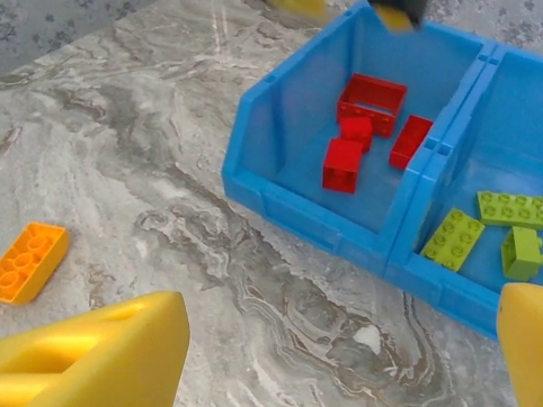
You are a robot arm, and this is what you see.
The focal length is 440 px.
[request] If the green lego at column 454, row 237 gets towed away from the middle of the image, which side goes first, left or right?
[reply] Right.
[request] If the robot was trying to centre the green lego at column 454, row 237, did its aim overshoot to the right?
[reply] No.
